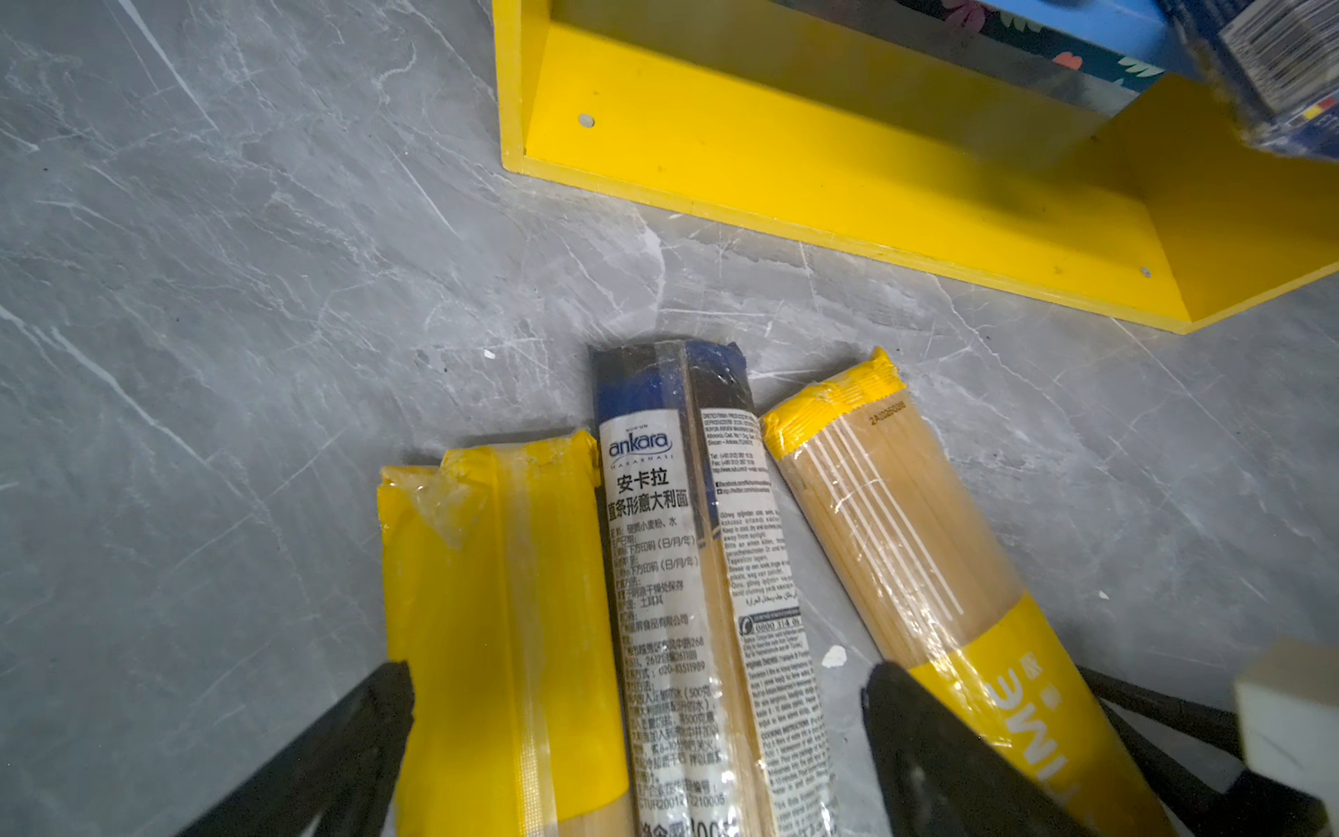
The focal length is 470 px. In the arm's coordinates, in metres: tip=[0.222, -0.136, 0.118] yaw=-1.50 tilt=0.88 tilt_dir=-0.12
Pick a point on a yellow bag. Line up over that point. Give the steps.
Yellow bag: pixel (513, 765)
Going straight down, the gripper lands at: (585, 667)
Offset right in the picture: about -0.023 m
Offset up in the picture: about -0.026 m
Picture right, in the arm's axes = (cos(yaw), sin(yaw)) = (cos(-1.50), sin(-1.50)) = (0.071, -0.997)
Picture up, in the arm's axes = (-sin(yaw), cos(yaw)) = (0.997, 0.071)
Move = offset right * picture right + offset up * picture up = -0.023 * (0.071, -0.997) + (-0.026) * (0.997, 0.071) = (-0.028, 0.021) m
Goal = tip + move = (0.222, -0.136) + (-0.028, 0.021) = (0.194, -0.115) m
Length of the move = sqrt((-0.028)^2 + 0.021^2) = 0.035 m
Lined up to begin with (within 0.02 m)? 0.035 >= 0.02, so no
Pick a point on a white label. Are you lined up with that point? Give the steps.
White label: pixel (764, 594)
Going straight down, the gripper lands at: (585, 667)
Offset right in the picture: about 0.069 m
Offset up in the picture: about 0.023 m
Picture right, in the arm's axes = (cos(yaw), sin(yaw)) = (cos(-1.50), sin(-1.50)) = (0.071, -0.997)
Picture up, in the arm's axes = (-sin(yaw), cos(yaw)) = (0.997, 0.071)
Move = offset right * picture right + offset up * picture up = 0.069 * (0.071, -0.997) + 0.023 * (0.997, 0.071) = (0.028, -0.067) m
Goal = tip + move = (0.222, -0.136) + (0.028, -0.067) = (0.250, -0.203) m
Length of the move = sqrt(0.028^2 + (-0.067)^2) = 0.073 m
Lined up (within 0.02 m)? 0.073 >= 0.02, so no
